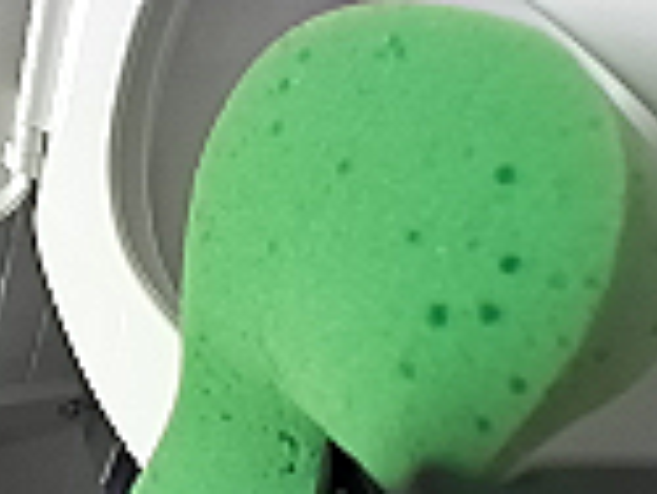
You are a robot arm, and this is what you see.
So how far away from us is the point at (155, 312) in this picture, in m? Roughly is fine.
around 0.26 m
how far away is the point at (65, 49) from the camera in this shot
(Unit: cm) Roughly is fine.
around 28 cm
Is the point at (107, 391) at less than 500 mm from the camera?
yep
